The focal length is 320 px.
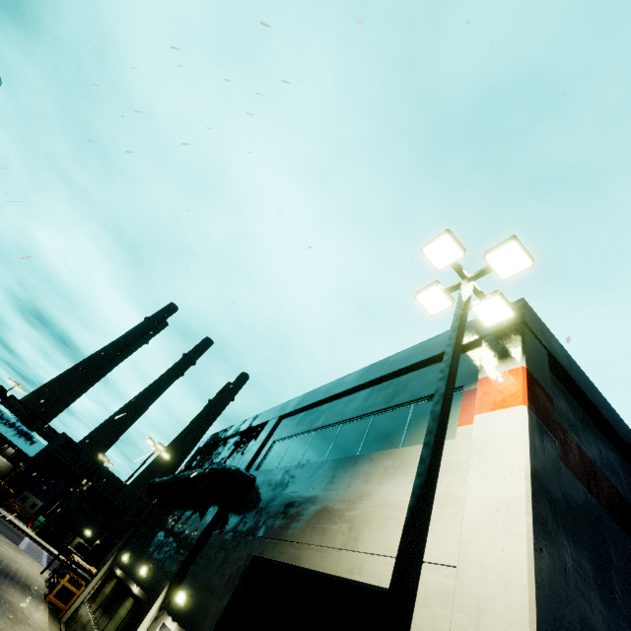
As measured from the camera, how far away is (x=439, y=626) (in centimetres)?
410

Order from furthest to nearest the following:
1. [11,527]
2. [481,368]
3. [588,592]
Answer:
[11,527] > [481,368] > [588,592]

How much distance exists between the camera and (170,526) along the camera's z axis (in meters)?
14.9

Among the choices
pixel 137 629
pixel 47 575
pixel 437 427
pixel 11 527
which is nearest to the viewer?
pixel 437 427

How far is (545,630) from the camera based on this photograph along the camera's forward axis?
3379 mm

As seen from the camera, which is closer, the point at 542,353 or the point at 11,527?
the point at 542,353

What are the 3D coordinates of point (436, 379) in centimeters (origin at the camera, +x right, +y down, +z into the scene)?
(319, 168, 834)

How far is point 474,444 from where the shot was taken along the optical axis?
560 cm

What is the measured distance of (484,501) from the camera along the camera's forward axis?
4688 mm

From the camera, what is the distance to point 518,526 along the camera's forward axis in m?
4.11

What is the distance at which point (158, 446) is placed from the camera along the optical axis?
88.5ft

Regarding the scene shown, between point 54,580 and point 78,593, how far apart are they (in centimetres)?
296

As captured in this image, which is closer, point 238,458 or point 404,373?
point 404,373

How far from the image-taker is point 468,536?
4.46 meters

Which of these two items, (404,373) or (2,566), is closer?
(404,373)

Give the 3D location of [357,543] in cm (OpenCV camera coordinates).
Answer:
(81, 441, 609)

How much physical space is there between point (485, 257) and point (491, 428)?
132 inches

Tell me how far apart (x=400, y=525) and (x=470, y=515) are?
4.96 feet

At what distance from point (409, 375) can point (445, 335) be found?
1562mm

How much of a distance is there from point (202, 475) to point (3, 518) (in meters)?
38.9

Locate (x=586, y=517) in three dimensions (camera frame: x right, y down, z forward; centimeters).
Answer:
(468, 349, 546)

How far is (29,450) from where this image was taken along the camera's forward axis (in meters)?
47.8

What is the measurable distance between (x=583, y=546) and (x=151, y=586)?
1352 centimetres
